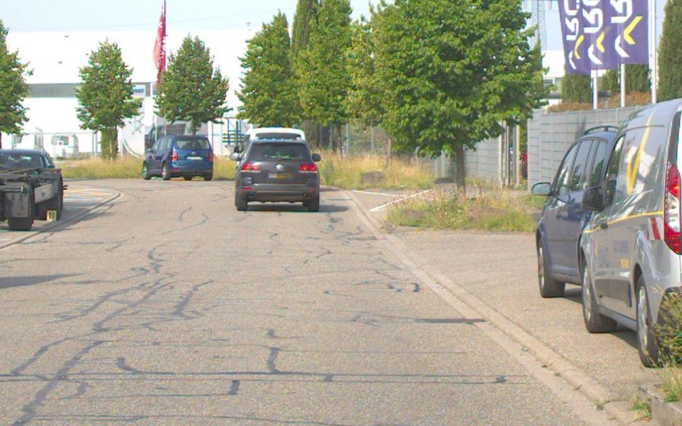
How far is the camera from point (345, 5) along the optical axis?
251 ft

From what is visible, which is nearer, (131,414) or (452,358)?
(131,414)

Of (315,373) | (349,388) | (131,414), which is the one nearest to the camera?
(131,414)

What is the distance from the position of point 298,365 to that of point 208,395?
2.19m

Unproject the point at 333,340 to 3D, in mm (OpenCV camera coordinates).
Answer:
(-60, 1005, 18466)

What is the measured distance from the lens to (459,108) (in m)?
41.9

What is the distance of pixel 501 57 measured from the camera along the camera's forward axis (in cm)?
4231

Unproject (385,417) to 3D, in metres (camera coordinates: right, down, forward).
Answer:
(0.25, 1.14, 13.09)

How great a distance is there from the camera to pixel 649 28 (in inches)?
1700

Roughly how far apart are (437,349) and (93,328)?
129 inches

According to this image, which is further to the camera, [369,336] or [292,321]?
[292,321]

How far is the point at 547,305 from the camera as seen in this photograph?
21.9 meters

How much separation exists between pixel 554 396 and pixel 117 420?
2.97 meters

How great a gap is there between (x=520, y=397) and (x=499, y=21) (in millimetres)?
28161

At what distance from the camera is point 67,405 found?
13398mm

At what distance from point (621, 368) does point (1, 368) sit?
167 inches

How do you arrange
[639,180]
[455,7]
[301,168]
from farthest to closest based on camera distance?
[301,168] → [455,7] → [639,180]

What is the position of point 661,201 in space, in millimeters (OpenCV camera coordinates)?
(2089, -71, 15175)

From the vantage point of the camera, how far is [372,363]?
54.2 feet

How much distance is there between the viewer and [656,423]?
41.0ft

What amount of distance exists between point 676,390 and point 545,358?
453 centimetres

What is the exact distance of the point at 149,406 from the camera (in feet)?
44.1
